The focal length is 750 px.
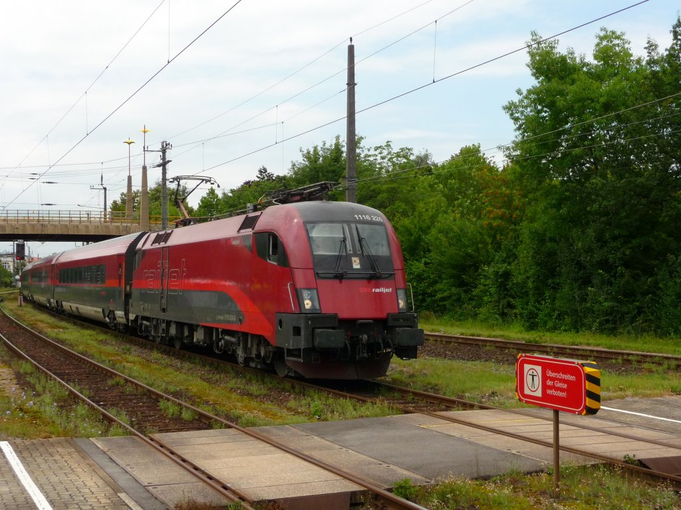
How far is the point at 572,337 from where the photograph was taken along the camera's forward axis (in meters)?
23.7

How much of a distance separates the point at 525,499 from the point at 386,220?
8349 millimetres

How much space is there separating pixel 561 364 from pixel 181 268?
13.3 meters

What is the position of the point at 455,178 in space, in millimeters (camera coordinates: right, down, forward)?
(8445, -5605, 55500)

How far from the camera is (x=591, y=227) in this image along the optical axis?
24.3m

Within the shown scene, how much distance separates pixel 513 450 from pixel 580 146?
60.1ft

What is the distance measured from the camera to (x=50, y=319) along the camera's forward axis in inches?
1539

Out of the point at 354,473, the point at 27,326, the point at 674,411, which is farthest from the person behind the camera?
the point at 27,326

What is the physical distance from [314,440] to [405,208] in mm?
30123

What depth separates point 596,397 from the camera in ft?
23.1

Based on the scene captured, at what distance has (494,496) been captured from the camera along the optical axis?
6.82 meters

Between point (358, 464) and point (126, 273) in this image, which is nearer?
point (358, 464)

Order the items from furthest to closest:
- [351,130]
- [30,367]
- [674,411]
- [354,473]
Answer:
[351,130], [30,367], [674,411], [354,473]

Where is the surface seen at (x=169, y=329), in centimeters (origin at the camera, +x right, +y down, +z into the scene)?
(-474, 208, 2095)

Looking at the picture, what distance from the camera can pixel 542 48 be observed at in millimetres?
26656

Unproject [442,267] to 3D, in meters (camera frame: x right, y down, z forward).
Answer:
(4.29, 0.52, 31.69)

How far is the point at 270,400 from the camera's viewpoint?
43.7ft

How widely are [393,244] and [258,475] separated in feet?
24.6

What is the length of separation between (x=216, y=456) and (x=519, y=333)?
18816 mm

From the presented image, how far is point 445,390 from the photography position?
44.5 ft

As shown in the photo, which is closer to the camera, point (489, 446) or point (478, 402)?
point (489, 446)

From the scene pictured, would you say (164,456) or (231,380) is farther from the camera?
(231,380)

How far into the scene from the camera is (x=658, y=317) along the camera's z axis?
76.1 feet
